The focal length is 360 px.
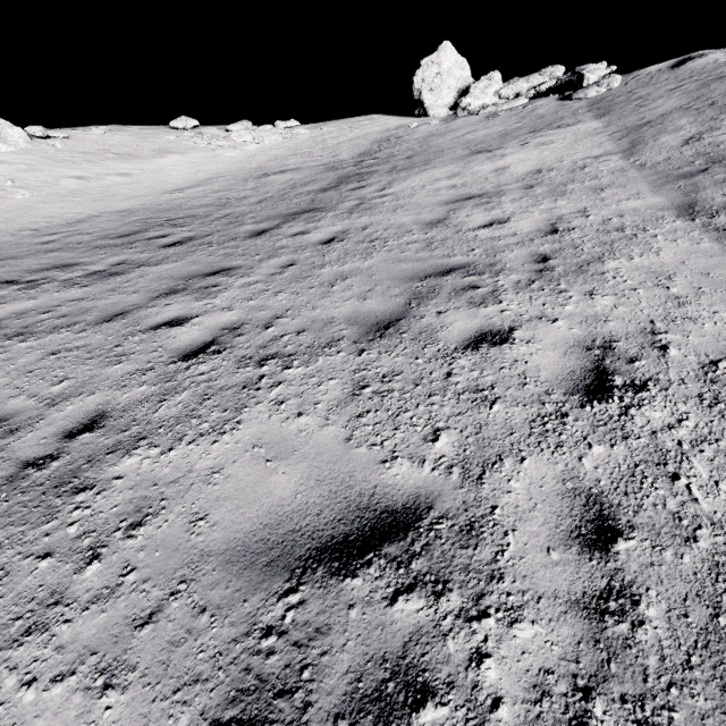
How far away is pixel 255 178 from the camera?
14797 mm

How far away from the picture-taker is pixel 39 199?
13.6 metres

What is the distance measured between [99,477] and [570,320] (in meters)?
4.54

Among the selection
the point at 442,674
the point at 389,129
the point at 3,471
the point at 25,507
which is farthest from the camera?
the point at 389,129

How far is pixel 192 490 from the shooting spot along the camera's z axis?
8.56 ft

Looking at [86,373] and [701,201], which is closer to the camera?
[86,373]

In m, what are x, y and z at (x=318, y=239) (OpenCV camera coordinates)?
(-0.94, -2.59, 7.62)

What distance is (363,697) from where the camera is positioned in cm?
159

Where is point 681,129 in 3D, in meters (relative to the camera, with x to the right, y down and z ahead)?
(7.90, -5.79, 9.02)

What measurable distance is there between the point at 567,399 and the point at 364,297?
284 cm

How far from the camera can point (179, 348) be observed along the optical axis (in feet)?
14.4

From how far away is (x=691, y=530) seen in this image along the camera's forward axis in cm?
201

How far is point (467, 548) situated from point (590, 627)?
2.05ft

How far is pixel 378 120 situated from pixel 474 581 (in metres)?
24.7

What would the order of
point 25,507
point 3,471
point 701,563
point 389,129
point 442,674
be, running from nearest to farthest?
point 442,674
point 701,563
point 25,507
point 3,471
point 389,129

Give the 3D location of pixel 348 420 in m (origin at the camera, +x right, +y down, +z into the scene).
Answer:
(-0.12, 0.47, 3.00)

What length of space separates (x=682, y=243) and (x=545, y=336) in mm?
3267

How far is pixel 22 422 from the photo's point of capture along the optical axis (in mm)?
3496

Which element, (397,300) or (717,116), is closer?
(397,300)

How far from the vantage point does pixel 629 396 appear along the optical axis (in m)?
2.86

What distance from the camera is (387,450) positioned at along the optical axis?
2.70m

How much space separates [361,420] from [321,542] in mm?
1030
